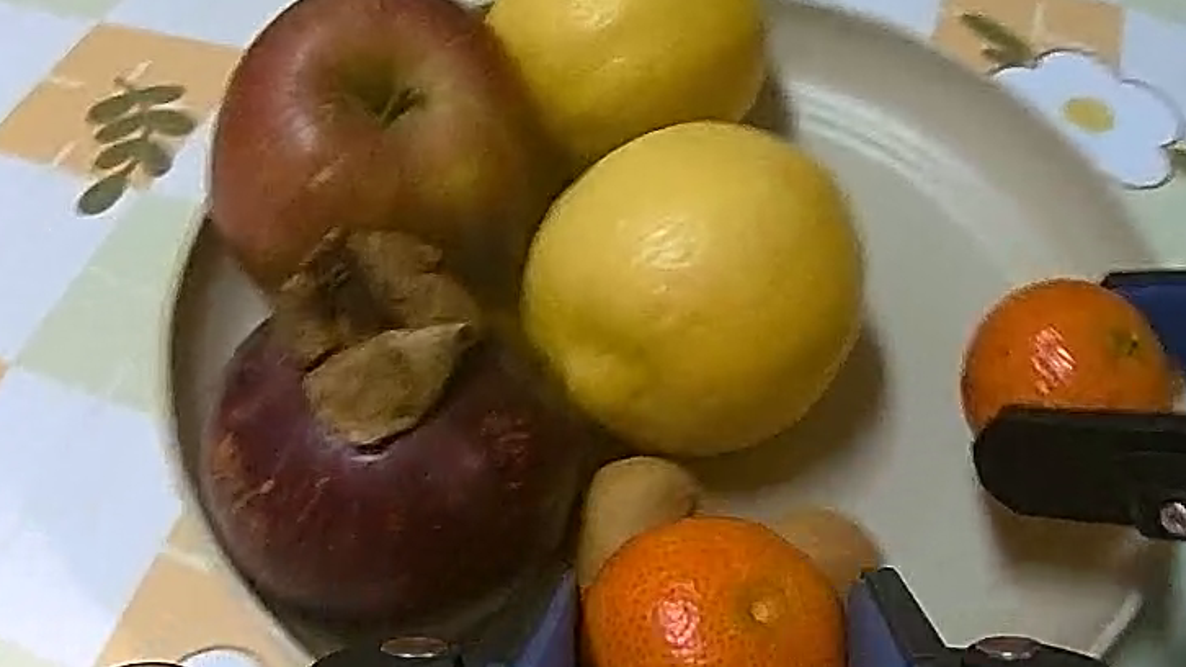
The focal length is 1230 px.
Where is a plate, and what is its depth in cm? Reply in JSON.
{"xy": [971, 198], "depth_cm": 27.7}
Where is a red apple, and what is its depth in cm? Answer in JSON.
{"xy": [371, 110], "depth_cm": 20.8}
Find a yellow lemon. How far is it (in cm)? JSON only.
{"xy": [690, 286], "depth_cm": 19.2}
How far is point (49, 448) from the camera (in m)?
0.220
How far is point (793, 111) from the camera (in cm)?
29.4
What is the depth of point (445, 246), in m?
0.206
